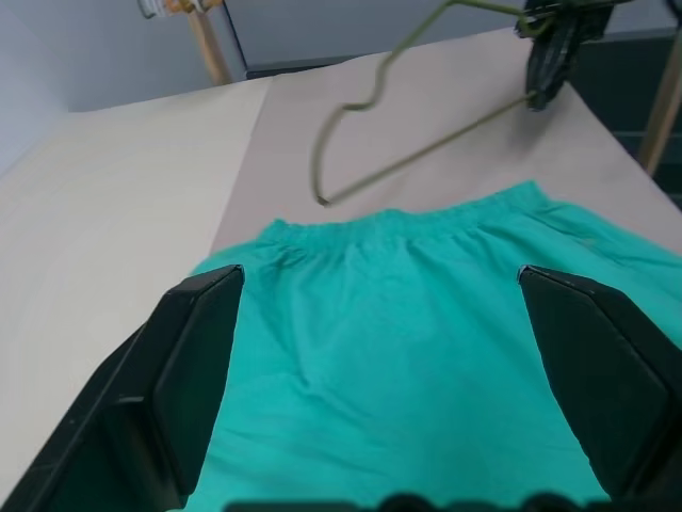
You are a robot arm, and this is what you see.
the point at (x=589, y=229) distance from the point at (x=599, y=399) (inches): 9.6
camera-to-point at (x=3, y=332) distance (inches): 14.1
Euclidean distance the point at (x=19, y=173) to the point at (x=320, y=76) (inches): 18.2
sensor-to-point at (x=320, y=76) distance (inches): 25.4
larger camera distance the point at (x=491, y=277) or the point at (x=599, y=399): point at (x=491, y=277)
